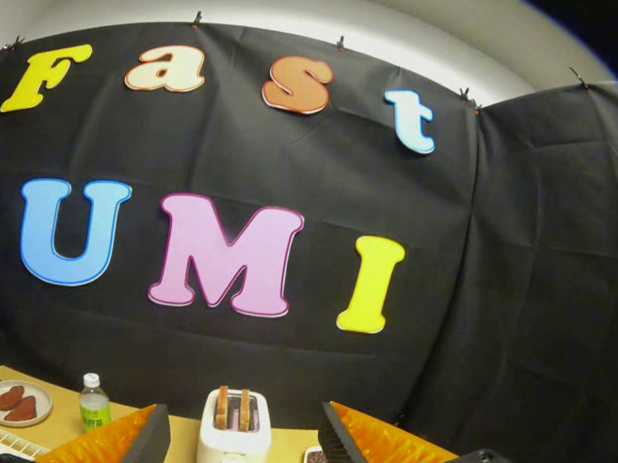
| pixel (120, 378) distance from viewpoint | 58.6 cm |
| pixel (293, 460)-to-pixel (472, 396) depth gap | 25.0 cm |
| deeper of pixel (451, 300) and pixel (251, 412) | pixel (451, 300) |
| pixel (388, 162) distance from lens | 85.2 cm |
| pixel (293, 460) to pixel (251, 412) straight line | 19.2 cm |
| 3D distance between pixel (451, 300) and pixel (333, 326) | 43.7 cm |
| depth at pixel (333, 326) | 77.1 cm |
